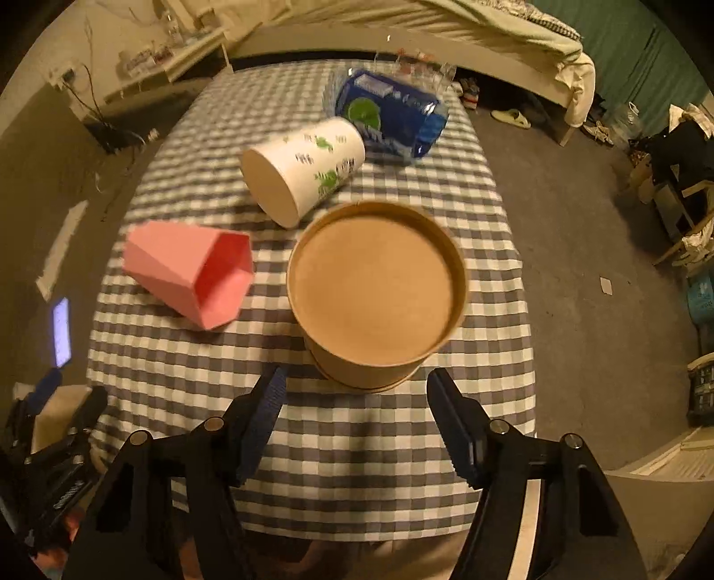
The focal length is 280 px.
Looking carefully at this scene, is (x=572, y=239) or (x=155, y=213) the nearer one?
(x=155, y=213)

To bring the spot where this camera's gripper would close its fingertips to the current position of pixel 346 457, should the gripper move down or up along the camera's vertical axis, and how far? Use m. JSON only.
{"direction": "down", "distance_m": 0.065}

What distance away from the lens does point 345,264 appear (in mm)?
115

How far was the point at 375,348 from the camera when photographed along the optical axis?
102 mm

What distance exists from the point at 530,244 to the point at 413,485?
941 millimetres

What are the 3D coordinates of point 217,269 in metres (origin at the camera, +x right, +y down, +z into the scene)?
(-0.100, -0.021, 0.179)

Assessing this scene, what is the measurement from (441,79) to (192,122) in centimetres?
34.8

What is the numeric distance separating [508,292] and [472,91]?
1.41 meters

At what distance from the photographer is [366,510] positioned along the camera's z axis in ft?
0.47

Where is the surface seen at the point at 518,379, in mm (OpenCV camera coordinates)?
(121, 60, 173)

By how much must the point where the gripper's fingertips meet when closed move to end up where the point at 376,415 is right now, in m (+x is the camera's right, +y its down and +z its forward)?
(0.012, 0.038, 0.037)

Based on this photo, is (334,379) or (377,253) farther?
(334,379)

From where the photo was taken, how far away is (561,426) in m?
0.61

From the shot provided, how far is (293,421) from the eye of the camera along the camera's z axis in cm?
16.4

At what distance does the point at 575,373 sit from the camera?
669 millimetres

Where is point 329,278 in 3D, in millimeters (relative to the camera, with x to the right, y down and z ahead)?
(-11, -9, 112)

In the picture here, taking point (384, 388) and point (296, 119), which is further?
point (296, 119)

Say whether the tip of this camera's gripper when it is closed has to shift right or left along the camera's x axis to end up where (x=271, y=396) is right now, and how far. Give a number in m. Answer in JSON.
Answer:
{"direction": "left", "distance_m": 0.032}

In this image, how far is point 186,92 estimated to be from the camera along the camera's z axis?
0.44 metres

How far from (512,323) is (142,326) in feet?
0.98

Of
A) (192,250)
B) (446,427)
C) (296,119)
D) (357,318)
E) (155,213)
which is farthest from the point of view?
(296,119)

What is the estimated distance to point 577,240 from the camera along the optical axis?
33.13 inches

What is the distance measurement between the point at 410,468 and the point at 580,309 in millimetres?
968

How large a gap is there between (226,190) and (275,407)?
21.2 cm

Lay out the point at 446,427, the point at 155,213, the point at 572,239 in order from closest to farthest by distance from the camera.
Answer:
the point at 446,427 < the point at 155,213 < the point at 572,239

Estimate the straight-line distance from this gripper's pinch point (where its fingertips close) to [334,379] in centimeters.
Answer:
4.8

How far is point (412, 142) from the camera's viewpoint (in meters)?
0.20
